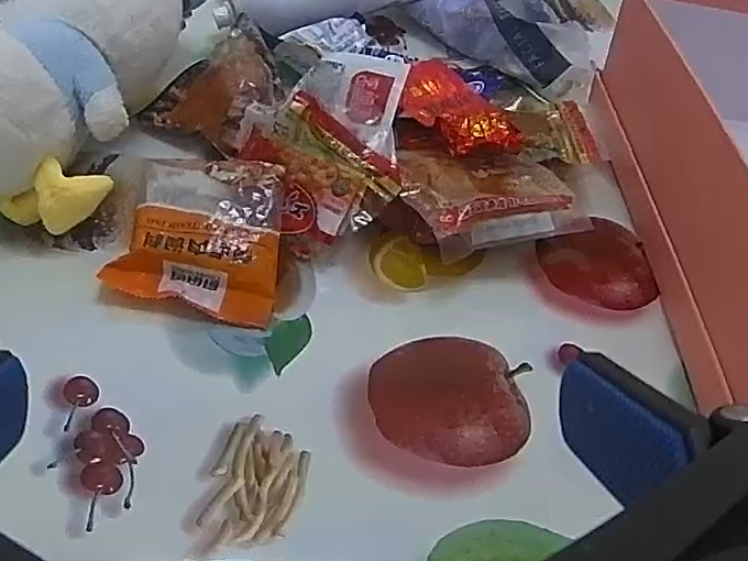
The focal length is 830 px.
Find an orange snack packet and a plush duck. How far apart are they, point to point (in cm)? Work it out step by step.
Orange snack packet: at (207, 219), depth ~ 46.1 cm
Plush duck: at (6, 106), depth ~ 43.2 cm
Offset in the image plane ~ 12.6 cm
Depth offset = 46.1 - 43.2 = 2.9 cm
Straight-line distance = sqrt(offset in the image plane**2 + depth offset**2) = sqrt(12.6**2 + 2.9**2) = 12.9 cm
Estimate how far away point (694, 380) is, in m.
0.41
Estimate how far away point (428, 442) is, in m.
0.38
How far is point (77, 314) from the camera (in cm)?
43.3
